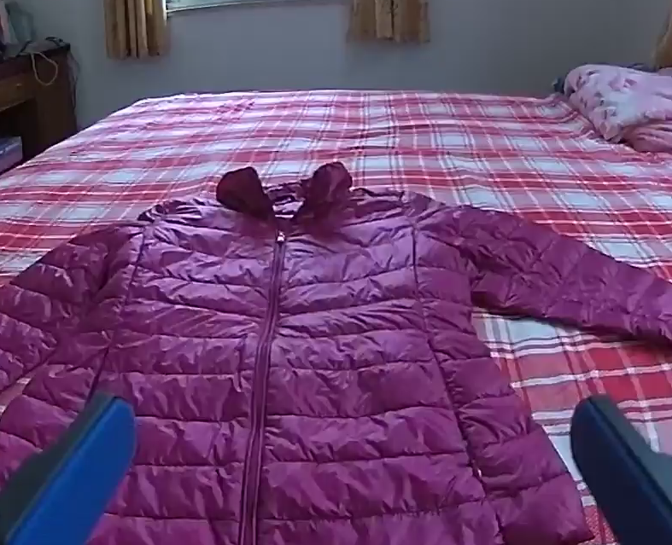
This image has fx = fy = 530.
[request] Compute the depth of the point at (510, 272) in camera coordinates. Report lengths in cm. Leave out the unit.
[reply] 52.3
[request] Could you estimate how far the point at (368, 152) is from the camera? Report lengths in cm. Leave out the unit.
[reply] 99.5
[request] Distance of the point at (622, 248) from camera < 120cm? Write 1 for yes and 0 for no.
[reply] 1
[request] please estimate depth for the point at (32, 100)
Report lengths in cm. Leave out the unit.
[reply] 220.6
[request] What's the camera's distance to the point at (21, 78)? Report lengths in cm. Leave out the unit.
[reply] 208.9
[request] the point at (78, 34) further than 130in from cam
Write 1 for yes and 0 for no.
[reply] 0
